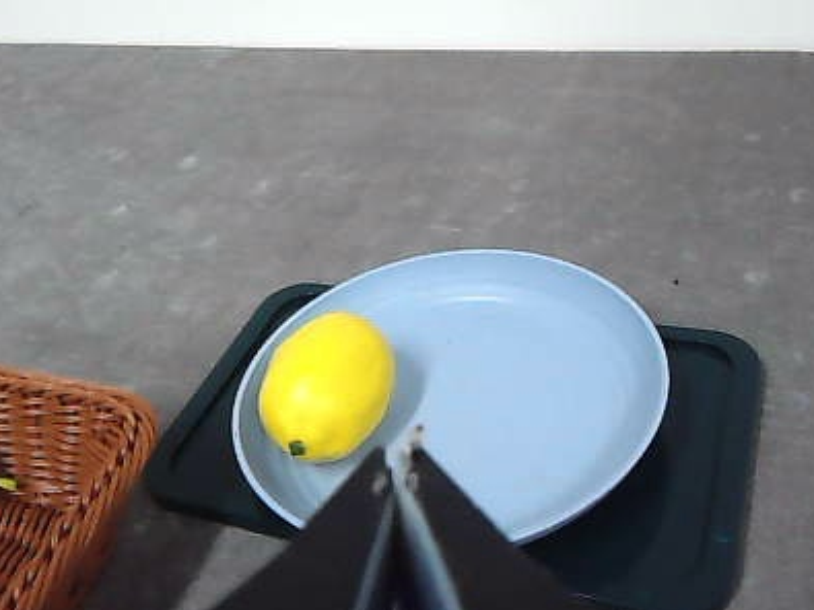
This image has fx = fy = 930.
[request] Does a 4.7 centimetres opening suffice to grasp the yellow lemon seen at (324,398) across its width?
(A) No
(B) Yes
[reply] A
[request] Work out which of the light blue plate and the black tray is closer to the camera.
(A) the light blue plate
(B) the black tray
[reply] B
